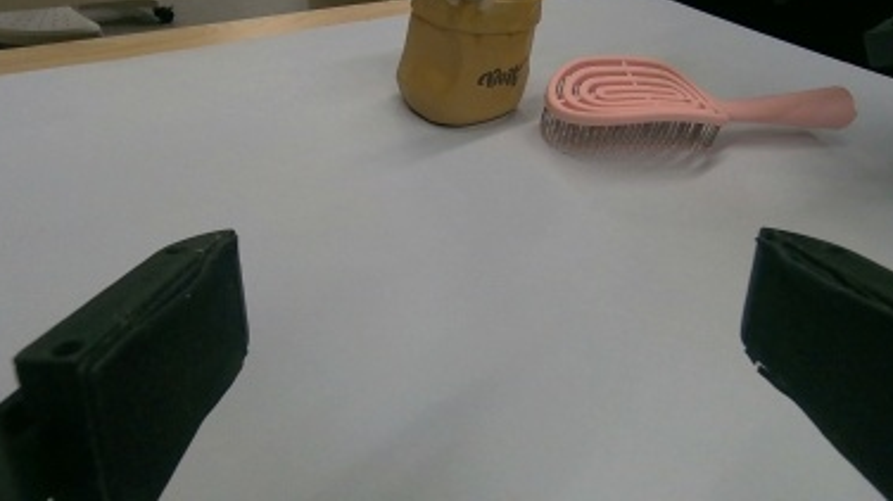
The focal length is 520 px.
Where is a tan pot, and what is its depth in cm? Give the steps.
Location: (466, 55)
Endpoints: (407, 34), (528, 59)
Apparent size = √((528 - 407)² + (59 - 34)²) = 124 px
Actual size ≈ 7.6 cm
Depth = focal length · actual size / apparent size = 520 · 7.6 / 124 = 31.9 cm
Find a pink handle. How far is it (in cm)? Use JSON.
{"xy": [815, 108], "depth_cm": 34.8}
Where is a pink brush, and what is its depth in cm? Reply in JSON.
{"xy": [623, 103], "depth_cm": 30.8}
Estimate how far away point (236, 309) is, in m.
0.081
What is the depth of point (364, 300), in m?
0.208
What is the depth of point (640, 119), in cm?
30.0
